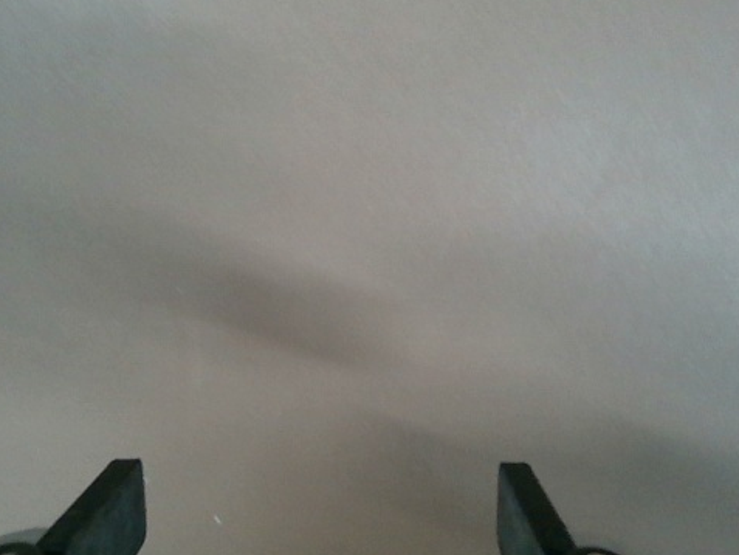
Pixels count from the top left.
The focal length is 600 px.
Tell me the distance from the viewpoint to the spot at pixel 285,552. Answer in a sentence.
The spot at pixel 285,552 sits 26.6 cm from the camera.
What's farther from the viewpoint: the spot at pixel 112,467 or the spot at pixel 313,341? Answer in a sentence.
Of the spot at pixel 112,467 and the spot at pixel 313,341, the one with the larger depth is the spot at pixel 313,341.
Guess how far the spot at pixel 400,309 is from the lens. Answer in a sentence.
Measured from the camera, the spot at pixel 400,309 is 23.7 cm away.
The spot at pixel 302,538 — depth? Answer in a sentence.
As far as I can tell, the spot at pixel 302,538 is 26.4 cm from the camera.
Give me the depth of the spot at pixel 247,394. Answer in a sentence.
The estimated depth of the spot at pixel 247,394 from the camera is 24.6 cm.
